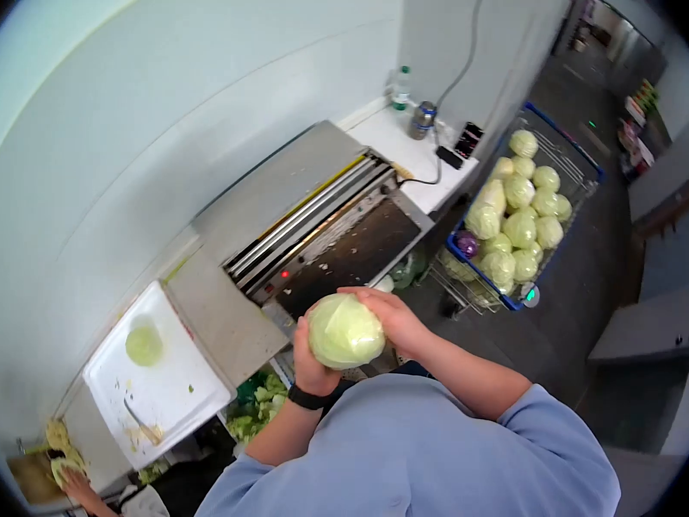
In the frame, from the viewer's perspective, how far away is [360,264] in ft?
2.104

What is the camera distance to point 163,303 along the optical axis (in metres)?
0.668

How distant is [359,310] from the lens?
350 mm

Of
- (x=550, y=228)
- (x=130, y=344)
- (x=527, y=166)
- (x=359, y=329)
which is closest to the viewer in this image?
(x=359, y=329)

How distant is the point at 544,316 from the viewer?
210.6 cm

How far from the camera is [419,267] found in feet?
4.569

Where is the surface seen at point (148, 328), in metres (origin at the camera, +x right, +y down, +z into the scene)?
(-0.589, 0.216, 0.619)

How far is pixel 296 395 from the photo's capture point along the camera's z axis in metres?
0.348

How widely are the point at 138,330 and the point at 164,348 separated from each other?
10.4 centimetres

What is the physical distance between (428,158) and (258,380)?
119.7 cm

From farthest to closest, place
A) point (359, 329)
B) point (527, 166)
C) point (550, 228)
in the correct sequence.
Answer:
point (527, 166), point (550, 228), point (359, 329)

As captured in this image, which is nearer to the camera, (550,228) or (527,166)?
(550,228)

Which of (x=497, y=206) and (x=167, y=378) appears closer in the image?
(x=167, y=378)

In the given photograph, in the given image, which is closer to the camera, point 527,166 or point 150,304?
point 150,304

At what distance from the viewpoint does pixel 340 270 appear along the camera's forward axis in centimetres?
63.2

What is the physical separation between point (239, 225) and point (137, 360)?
547 mm

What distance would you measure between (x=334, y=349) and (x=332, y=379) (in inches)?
3.23

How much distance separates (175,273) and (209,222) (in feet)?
0.697

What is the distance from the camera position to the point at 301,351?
1.148ft

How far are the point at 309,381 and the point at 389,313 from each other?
0.490ft

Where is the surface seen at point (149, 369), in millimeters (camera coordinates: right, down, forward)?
(-594, 345, 595)

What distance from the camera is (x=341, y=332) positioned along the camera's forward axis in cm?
32.6

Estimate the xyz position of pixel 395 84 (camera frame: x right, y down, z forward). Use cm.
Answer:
(19.4, -64.3, 81.9)
